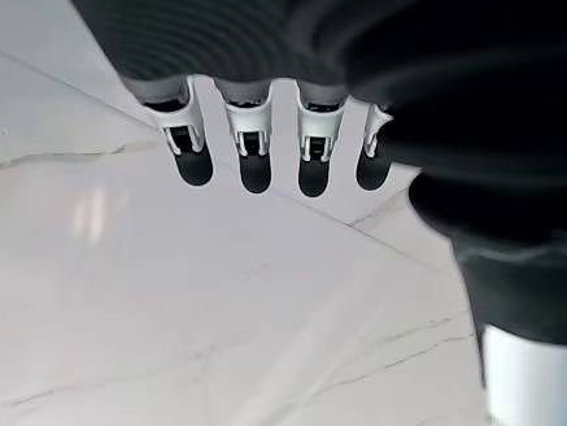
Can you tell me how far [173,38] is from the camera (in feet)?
0.232

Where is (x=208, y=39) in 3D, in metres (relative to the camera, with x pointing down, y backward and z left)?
(-0.027, -0.069, 0.012)

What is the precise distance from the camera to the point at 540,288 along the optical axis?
60 millimetres

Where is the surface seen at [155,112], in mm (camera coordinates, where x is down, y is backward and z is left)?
(-25, -113, 33)

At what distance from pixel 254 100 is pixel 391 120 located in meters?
0.126

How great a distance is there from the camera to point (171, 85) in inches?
3.70

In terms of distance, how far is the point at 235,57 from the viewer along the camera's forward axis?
7.1cm

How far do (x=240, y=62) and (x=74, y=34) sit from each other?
50.4 centimetres

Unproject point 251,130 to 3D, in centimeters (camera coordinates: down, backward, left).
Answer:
(-4.0, -20.8, 1.5)

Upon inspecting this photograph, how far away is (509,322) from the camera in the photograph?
6.9 cm

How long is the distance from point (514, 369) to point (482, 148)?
49mm

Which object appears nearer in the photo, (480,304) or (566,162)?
(566,162)

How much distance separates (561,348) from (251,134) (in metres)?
0.197

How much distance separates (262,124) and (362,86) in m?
0.157

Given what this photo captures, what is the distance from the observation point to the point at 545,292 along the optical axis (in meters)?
0.060

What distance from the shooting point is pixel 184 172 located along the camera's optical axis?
0.519ft

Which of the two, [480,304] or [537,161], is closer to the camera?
[537,161]

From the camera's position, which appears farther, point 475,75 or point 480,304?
point 480,304

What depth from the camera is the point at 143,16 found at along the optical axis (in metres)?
0.068

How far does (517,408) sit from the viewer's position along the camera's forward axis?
76mm
